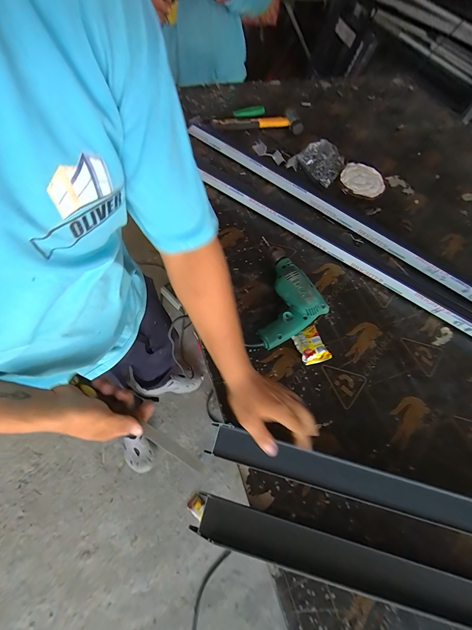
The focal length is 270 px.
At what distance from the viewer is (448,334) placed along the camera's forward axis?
0.61 meters

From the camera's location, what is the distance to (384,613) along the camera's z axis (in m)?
0.38

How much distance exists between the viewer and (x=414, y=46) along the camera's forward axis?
5.168ft

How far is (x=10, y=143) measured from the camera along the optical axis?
0.16 metres

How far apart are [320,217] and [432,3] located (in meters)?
1.81

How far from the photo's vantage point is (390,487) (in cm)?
42.4

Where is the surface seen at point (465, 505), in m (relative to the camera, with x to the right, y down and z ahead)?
(0.366, 0.304, 0.425)

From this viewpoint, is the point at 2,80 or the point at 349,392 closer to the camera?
the point at 2,80

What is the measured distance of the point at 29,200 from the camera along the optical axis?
0.607 feet

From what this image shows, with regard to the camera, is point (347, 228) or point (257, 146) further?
point (257, 146)

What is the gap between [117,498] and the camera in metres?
1.03

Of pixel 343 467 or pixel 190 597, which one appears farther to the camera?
pixel 190 597

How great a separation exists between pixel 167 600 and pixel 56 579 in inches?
15.48

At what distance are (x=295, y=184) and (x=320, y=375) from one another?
51.1 cm

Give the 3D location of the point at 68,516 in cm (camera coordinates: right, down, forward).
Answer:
(-62.2, 75.0, 98.9)

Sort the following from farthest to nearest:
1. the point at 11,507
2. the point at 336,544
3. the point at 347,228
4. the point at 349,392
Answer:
the point at 11,507 → the point at 347,228 → the point at 349,392 → the point at 336,544

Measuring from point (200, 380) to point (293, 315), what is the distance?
822 millimetres

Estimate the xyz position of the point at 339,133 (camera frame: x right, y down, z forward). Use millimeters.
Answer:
(388, -683, 1002)

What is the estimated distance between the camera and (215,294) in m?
0.35

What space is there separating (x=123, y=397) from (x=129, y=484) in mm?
899

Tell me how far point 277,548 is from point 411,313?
540 millimetres

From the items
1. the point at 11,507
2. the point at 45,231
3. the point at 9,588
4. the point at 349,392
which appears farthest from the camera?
the point at 11,507

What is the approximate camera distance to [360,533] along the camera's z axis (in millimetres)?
413
